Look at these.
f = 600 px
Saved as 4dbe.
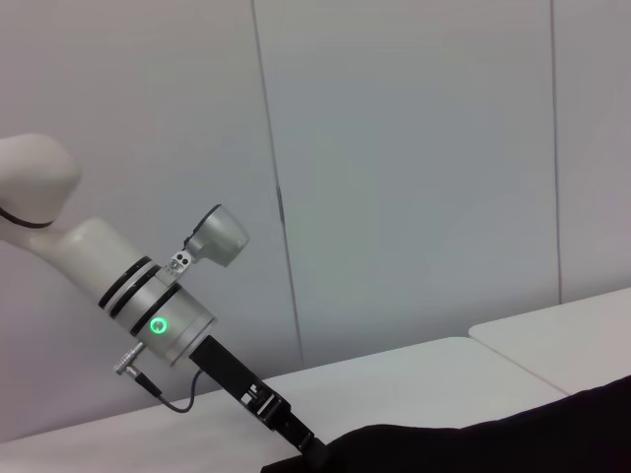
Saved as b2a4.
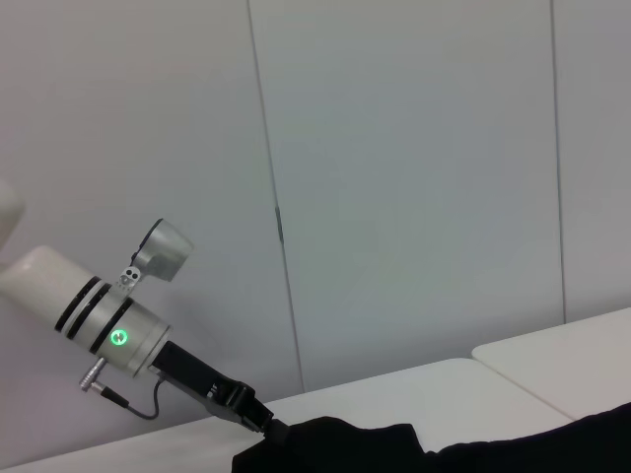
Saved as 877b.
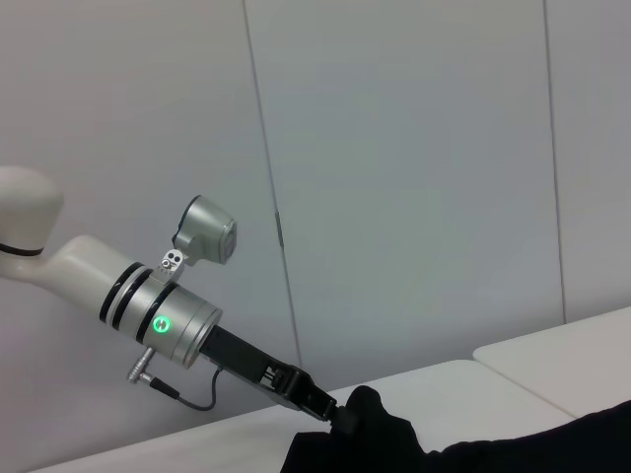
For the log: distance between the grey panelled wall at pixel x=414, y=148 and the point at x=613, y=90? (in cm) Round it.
29 cm
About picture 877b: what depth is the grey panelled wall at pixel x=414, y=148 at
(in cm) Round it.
76 cm
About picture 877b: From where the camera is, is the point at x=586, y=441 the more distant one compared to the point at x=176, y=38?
No
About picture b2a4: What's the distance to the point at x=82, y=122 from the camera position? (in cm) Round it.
66 cm
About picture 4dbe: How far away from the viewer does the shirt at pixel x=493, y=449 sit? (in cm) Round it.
51 cm
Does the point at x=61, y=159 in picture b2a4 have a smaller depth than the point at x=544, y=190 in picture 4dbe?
Yes
